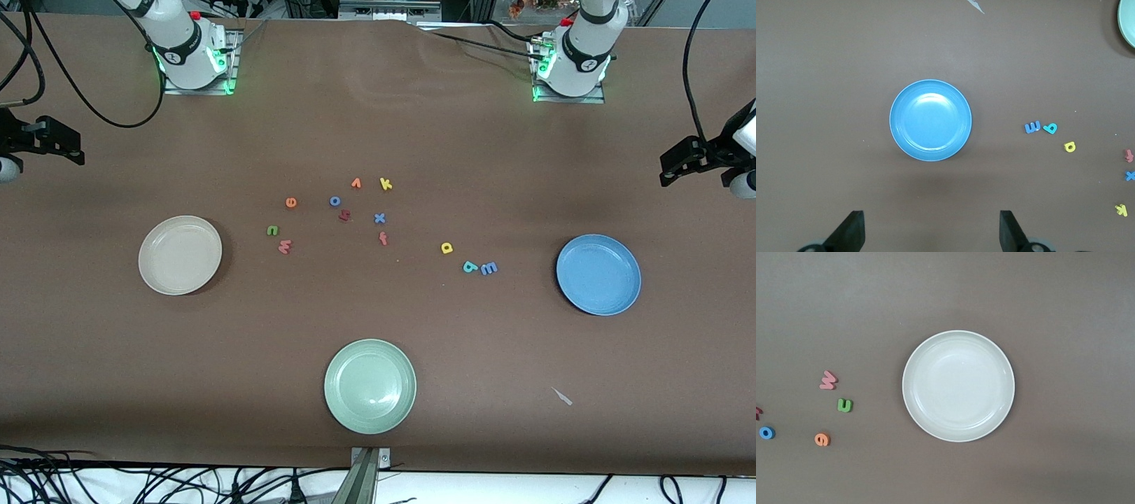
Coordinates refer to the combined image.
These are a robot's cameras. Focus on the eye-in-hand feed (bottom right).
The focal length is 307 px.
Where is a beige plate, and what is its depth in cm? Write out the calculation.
Location: (958, 385)
Edges: (902, 386), (1015, 386)
Span in pixels = 1015 - 902 = 113 px
Real span: about 20.1 cm
Depth = focal length * real span / span in pixels = 307 * 20.1 / 113 = 54.6 cm
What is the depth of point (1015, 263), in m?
0.51
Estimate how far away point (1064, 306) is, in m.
0.53
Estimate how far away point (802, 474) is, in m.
0.62
